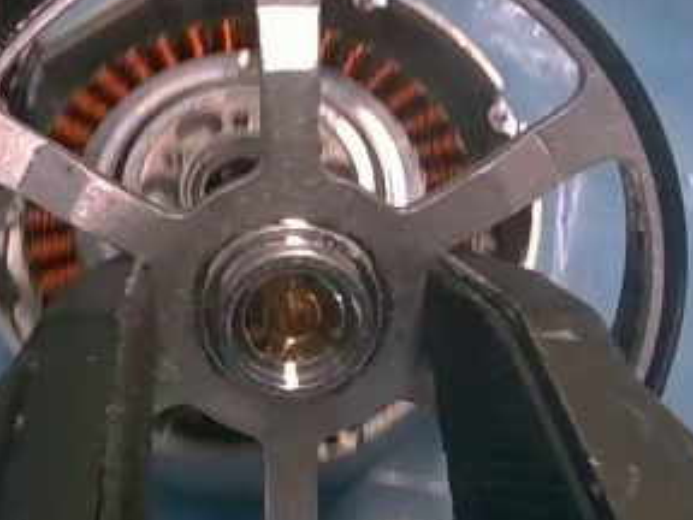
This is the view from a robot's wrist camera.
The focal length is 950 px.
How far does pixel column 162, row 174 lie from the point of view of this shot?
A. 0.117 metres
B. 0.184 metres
A. 0.117 metres
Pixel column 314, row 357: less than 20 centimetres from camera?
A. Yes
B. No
A. Yes
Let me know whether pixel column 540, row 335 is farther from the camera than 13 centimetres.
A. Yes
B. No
B. No
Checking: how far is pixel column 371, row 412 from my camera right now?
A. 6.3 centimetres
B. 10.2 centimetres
B. 10.2 centimetres
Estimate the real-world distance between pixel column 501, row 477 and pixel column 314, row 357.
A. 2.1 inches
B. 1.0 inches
B. 1.0 inches
